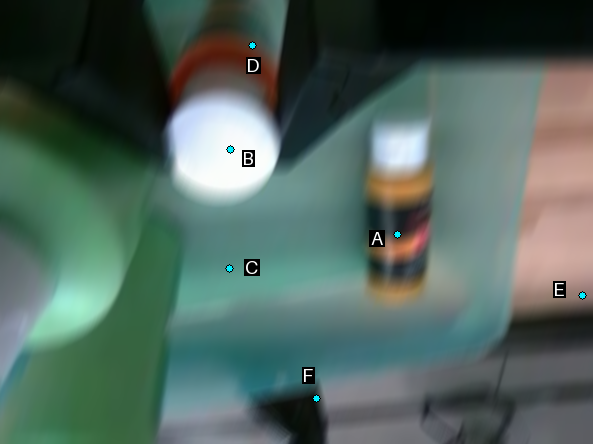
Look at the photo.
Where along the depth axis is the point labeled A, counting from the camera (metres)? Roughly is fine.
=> 0.21 m
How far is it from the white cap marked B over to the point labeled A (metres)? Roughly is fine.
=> 0.14 m
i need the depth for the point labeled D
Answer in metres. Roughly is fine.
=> 0.11 m
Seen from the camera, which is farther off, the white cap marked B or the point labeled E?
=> The point labeled E
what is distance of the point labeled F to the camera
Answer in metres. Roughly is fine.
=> 0.31 m
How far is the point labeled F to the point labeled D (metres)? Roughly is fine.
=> 0.27 m
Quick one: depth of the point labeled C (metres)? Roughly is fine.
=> 0.24 m
